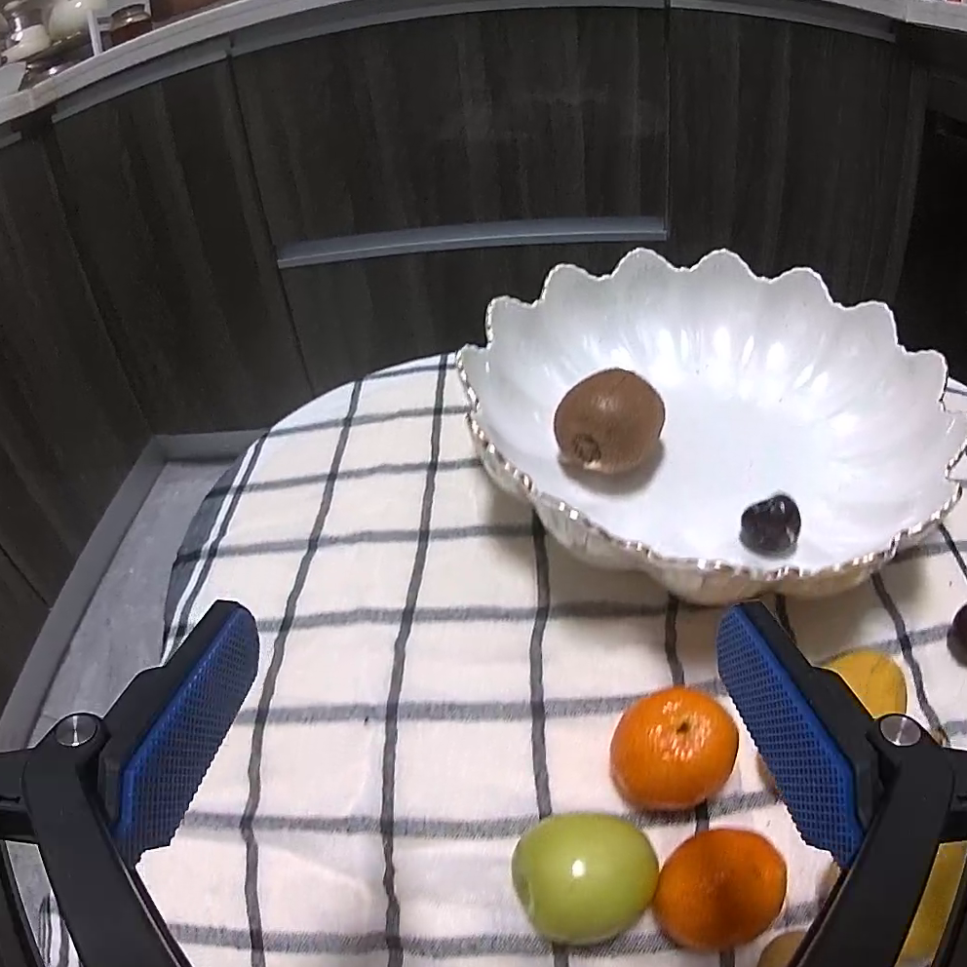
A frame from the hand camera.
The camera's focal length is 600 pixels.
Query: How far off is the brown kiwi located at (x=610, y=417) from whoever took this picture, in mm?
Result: about 301 millimetres
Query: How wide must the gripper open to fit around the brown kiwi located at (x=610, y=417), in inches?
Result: about 2.2 inches
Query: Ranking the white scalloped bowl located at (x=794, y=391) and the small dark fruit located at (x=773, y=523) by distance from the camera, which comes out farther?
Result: the white scalloped bowl
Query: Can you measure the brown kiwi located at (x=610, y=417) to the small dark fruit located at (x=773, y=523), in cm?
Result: about 9.8 centimetres
